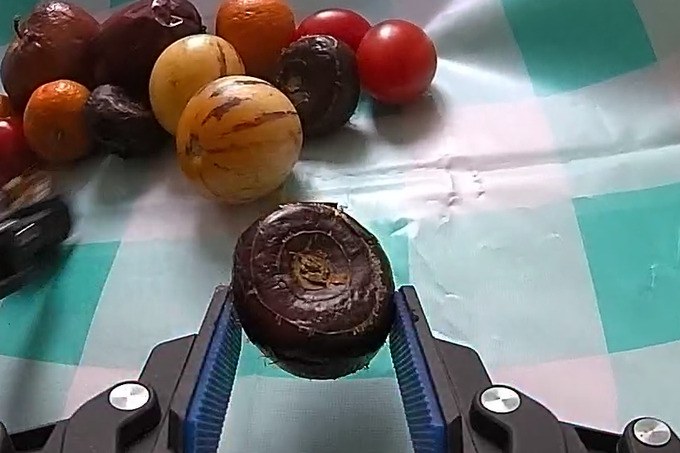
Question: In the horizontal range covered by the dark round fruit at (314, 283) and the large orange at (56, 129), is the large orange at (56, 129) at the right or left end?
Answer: Left

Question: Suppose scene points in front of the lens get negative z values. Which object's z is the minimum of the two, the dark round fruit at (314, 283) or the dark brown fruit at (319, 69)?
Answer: The dark brown fruit

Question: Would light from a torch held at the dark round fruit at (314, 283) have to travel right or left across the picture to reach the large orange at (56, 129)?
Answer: Left

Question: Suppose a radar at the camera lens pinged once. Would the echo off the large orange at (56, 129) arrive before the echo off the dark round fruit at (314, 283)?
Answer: No

